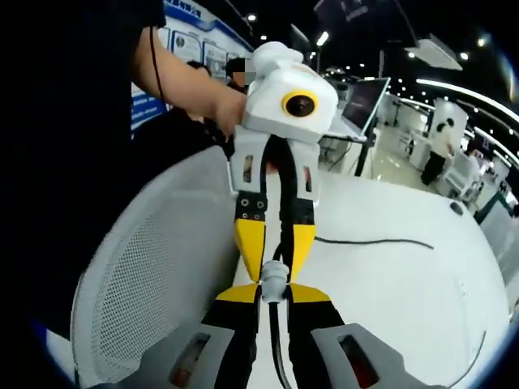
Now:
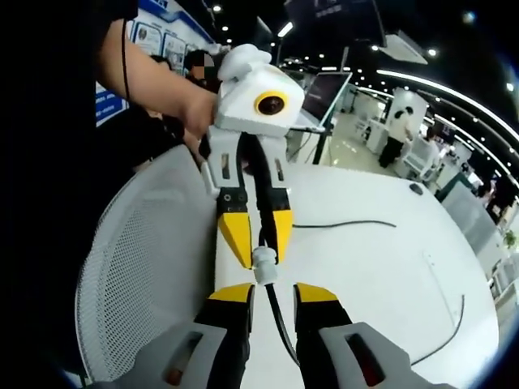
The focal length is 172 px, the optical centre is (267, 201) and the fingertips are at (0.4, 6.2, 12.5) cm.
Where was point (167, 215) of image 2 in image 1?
[193, 216]
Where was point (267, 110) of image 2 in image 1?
[295, 111]
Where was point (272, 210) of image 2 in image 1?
[293, 222]
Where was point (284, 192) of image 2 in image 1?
[310, 204]
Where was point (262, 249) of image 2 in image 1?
[274, 263]
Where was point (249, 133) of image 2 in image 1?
[279, 136]
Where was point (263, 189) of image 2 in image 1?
[289, 198]
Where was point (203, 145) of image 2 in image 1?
[229, 145]
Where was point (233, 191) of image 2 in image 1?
[253, 197]
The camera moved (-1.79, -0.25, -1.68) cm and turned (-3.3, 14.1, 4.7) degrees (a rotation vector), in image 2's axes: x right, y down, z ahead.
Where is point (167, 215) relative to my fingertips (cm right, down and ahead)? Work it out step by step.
Match in image 1: (193, 216)
Lens distortion: too large to triangulate
Depth ≈ 25.3 cm
Right of the camera ≈ -16.8 cm
Down from the camera ≈ 2.4 cm
From the fingertips = (right, down, depth) − fingertips = (-16.8, 2.4, 25.3) − (0.4, 6.2, 12.5) = (-17.2, -3.8, 12.8) cm
Between the fingers? no
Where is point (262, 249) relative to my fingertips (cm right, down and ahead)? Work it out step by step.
Match in image 1: (274, 263)
Lens distortion: small
Corrected for the turn = (274, 263) rotated by (3.3, -14.1, -4.7) degrees = (236, 254)
Disparity in x = 236 − 262 = -26 px
Pixels from centre = 236 − 267 = -31 px
Depth = (focal length × move right − pixels from centre × move ahead) / disparity = (172 × (-1.79) − (-31) × (-1.68)) / (-26) = (-307.88 − 52.08) / (-26) = -359.96 / (-26) = 13.8 cm
Right of the camera = (x − centre x) × depth / focal length = (262 − 267) × 13.8 / 172 = -0.4 cm
Down from the camera = (y − centre y) × depth / focal length = (249 − 201) × 13.8 / 172 = 3.9 cm
From the fingertips = (right, down, depth) − fingertips = (-0.4, 3.9, 13.8) − (0.4, 6.2, 12.5) = (-0.8, -2.3, 1.3) cm
Between the fingers? no
